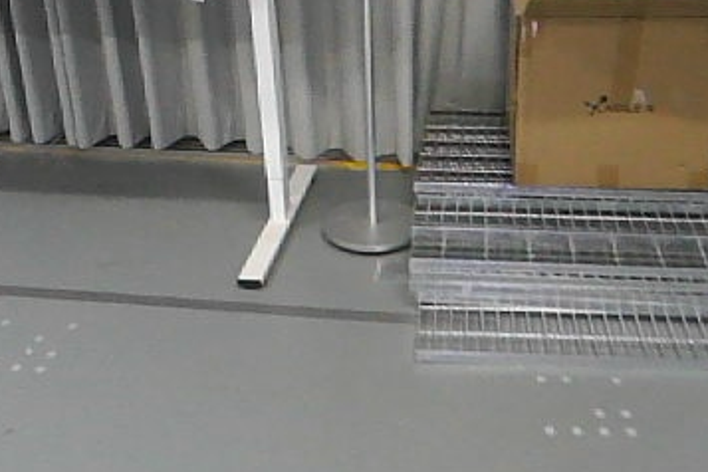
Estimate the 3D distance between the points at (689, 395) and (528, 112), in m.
0.753
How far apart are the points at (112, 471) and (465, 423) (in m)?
0.700
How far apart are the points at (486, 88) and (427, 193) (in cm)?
69.0
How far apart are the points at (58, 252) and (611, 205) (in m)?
1.479
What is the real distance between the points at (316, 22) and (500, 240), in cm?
97.7
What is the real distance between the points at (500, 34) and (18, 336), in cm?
159.9
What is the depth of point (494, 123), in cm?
294.6
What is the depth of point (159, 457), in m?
1.959
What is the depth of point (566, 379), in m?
2.097
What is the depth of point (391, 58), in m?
2.890
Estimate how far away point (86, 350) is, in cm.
221.1
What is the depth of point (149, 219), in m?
2.675
